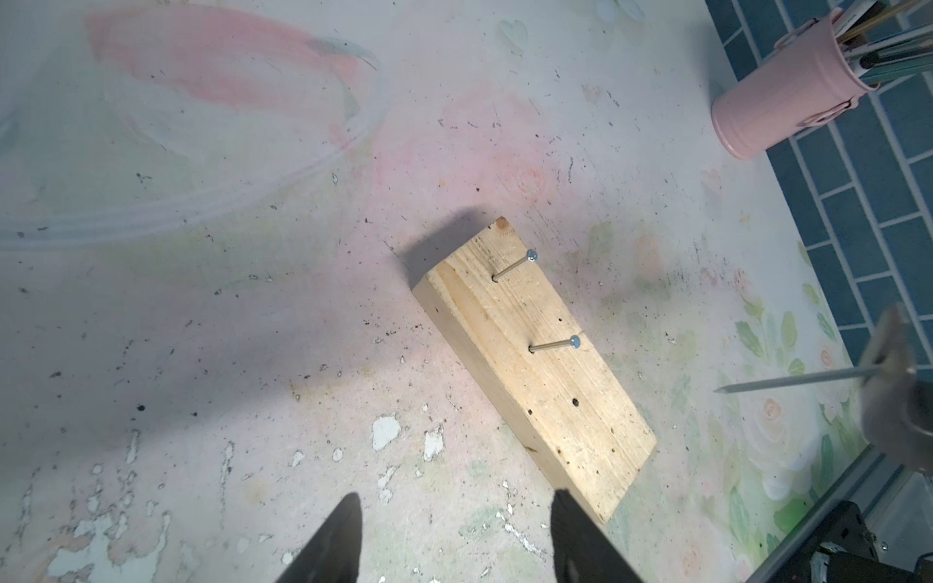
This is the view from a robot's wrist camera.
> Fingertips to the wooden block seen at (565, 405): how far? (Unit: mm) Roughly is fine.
152 millimeters
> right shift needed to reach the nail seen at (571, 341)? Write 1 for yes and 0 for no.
1
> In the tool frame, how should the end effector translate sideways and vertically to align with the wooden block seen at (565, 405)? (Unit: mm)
76 millimeters right, 69 millimeters down
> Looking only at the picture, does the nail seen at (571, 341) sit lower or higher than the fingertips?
higher
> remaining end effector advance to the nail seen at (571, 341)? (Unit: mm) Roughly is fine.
120 millimeters
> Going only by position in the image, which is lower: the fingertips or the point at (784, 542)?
the point at (784, 542)
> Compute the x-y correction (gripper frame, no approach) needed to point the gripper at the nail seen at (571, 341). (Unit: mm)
76 millimeters right, 25 millimeters down
